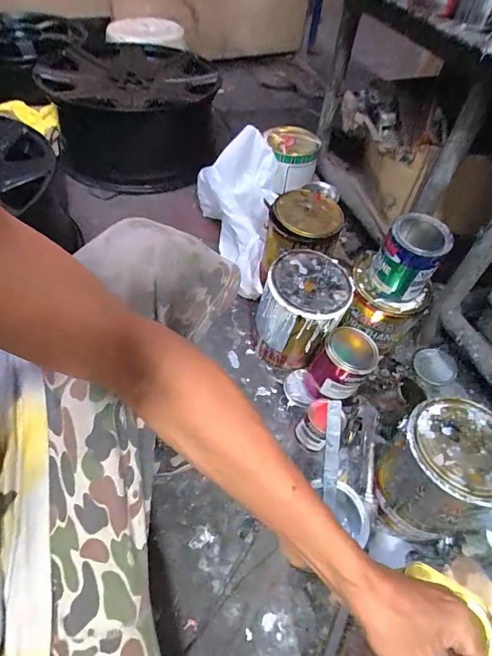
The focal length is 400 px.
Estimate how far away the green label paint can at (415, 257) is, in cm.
73.1
